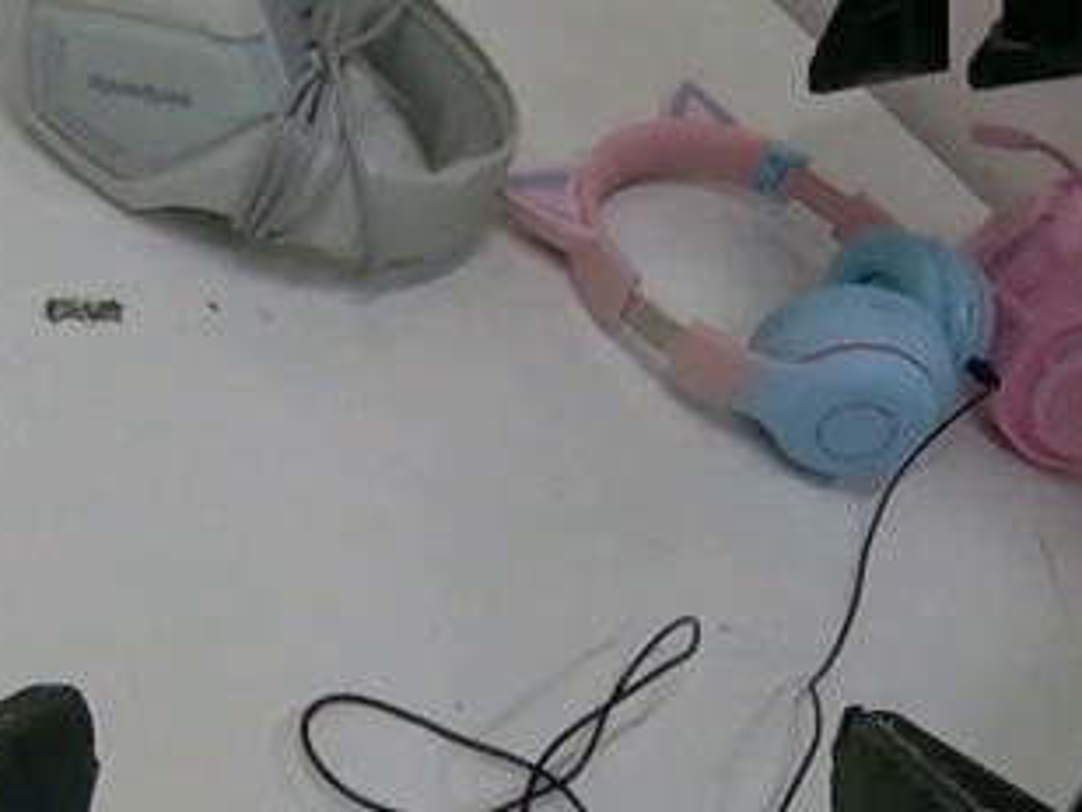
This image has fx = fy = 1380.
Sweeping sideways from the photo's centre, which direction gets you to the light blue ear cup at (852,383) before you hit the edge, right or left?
right
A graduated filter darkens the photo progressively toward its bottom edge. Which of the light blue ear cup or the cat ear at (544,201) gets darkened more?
the light blue ear cup
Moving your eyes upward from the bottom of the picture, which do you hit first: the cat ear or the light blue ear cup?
the light blue ear cup
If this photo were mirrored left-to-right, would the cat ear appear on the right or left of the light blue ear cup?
right
